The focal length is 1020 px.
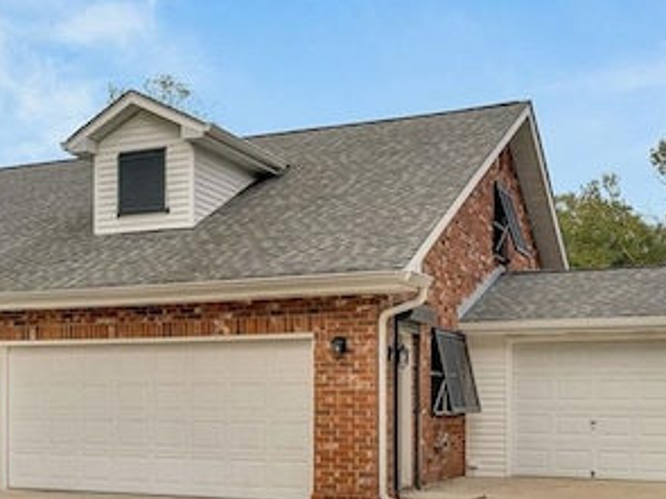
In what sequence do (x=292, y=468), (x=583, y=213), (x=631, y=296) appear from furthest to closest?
(x=583, y=213), (x=631, y=296), (x=292, y=468)

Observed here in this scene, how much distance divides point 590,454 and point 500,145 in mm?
4758

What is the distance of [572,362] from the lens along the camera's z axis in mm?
15766

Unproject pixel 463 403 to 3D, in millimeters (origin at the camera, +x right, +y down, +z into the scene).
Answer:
(1863, 2224, 15106)

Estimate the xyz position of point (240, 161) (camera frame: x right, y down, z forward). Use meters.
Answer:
(-1.45, -1.38, 15.90)

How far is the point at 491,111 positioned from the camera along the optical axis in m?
17.2

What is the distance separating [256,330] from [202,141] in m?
3.61

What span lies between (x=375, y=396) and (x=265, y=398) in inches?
59.5

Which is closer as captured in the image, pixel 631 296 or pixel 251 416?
pixel 251 416

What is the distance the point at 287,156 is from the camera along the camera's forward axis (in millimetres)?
17283

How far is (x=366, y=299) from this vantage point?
39.4 feet

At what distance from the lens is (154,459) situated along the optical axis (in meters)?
13.2

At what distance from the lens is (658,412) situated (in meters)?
15.3

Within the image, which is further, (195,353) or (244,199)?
(244,199)

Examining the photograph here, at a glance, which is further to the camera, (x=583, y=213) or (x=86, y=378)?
(x=583, y=213)

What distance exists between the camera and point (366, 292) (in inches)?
467

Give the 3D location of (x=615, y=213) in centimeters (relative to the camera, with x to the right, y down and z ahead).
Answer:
(1004, -129, 3850)

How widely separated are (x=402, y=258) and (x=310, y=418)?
228 cm

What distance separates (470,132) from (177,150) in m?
4.70

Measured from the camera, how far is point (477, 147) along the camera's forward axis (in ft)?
51.3

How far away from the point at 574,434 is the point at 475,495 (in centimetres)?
334

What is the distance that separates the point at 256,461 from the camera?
12.6 m

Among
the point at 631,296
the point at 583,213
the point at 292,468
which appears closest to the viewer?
the point at 292,468
